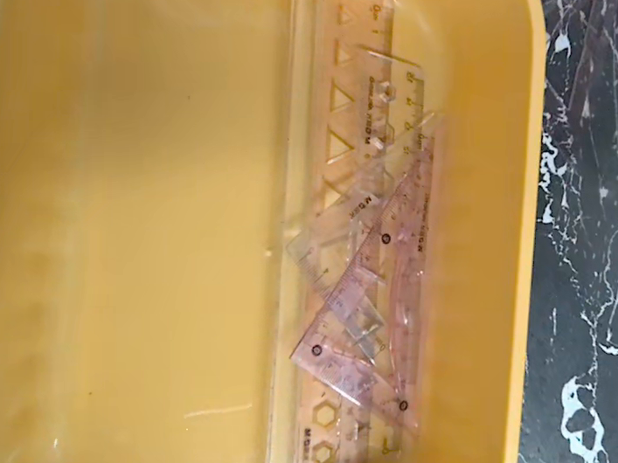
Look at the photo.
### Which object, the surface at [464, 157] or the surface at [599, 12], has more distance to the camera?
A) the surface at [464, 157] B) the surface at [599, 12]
B) the surface at [599, 12]

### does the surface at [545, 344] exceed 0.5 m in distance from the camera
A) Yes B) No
B) No

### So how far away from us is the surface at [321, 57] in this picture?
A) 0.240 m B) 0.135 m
A) 0.240 m

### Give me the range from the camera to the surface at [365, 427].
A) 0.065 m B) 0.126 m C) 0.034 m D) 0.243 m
D) 0.243 m

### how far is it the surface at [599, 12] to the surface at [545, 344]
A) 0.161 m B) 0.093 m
A) 0.161 m

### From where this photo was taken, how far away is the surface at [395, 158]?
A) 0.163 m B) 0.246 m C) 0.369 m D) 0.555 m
B) 0.246 m

